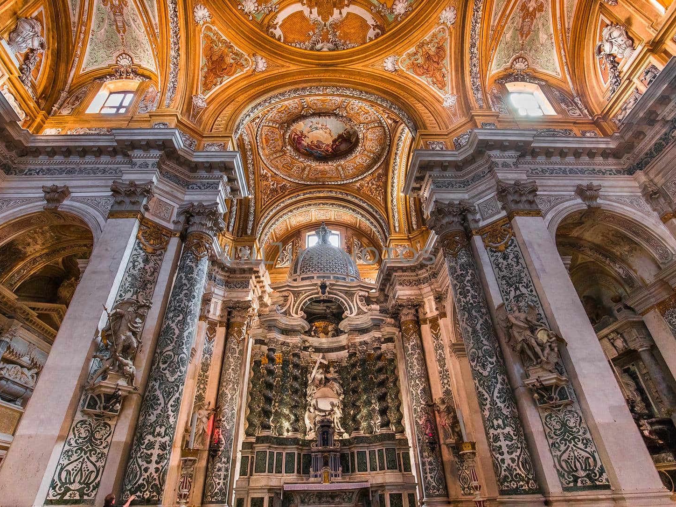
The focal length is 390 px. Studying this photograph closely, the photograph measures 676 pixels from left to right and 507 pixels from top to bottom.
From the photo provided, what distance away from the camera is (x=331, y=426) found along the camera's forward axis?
14397mm

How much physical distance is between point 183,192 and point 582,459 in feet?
30.0

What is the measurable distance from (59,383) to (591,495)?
8160mm

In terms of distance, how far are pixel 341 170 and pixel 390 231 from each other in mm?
3725

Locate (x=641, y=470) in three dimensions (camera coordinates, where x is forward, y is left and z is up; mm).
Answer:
(5762, -4378, -3136)

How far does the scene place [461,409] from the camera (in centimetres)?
1075

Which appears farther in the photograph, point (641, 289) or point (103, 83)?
point (103, 83)

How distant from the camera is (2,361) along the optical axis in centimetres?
993

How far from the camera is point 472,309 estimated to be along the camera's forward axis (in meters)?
7.87

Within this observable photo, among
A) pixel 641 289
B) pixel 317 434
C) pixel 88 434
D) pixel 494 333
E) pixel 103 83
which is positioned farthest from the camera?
pixel 317 434

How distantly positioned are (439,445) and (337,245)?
10.6 metres

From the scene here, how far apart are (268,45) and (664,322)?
1249 centimetres

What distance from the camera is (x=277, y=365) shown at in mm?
14716

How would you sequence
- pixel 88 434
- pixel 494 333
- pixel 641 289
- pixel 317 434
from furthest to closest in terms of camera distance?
pixel 317 434 → pixel 641 289 → pixel 494 333 → pixel 88 434

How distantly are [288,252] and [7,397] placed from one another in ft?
39.4

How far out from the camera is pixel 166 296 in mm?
7584

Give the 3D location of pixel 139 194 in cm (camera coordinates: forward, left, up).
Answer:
(808, 420, 124)

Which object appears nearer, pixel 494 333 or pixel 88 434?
pixel 88 434

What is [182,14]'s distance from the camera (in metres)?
10.6

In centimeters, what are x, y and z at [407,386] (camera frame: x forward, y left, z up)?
(1323, -232, -451)

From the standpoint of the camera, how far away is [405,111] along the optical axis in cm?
1154

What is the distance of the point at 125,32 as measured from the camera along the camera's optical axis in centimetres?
1105

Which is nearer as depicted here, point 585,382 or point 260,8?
point 585,382
